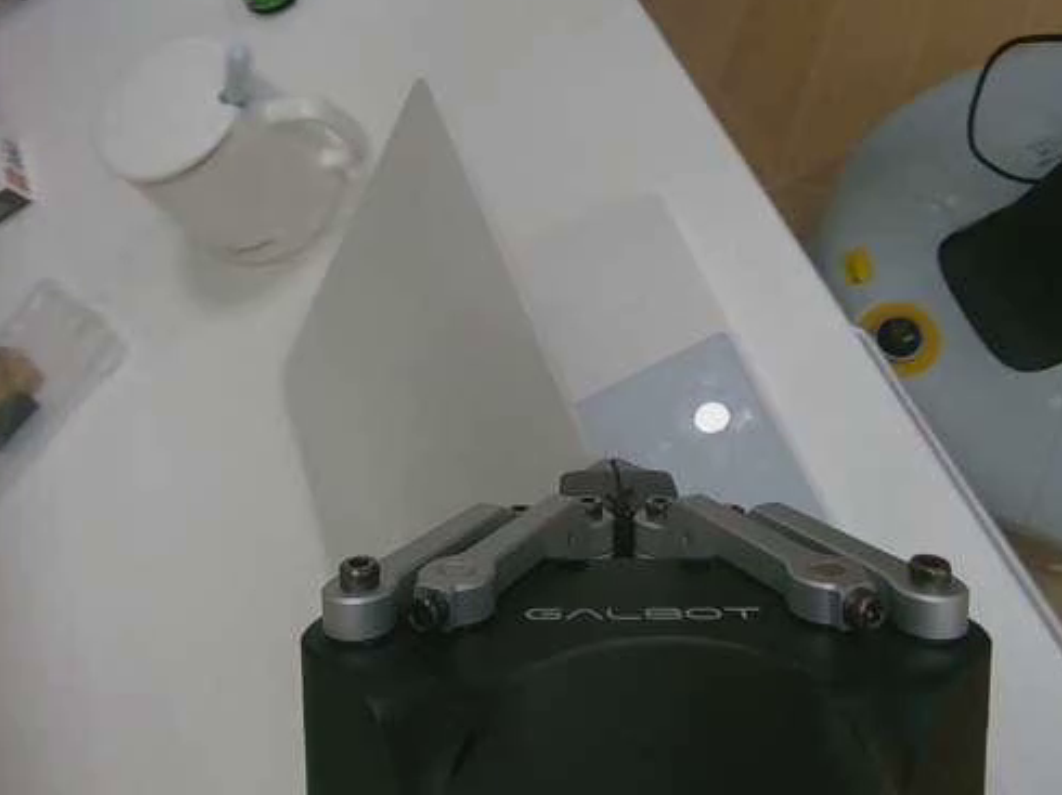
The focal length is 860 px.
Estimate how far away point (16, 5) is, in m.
0.63
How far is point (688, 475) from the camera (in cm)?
37.1
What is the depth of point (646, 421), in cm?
38.5
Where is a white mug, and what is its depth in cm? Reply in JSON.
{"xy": [248, 163], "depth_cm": 41.4}
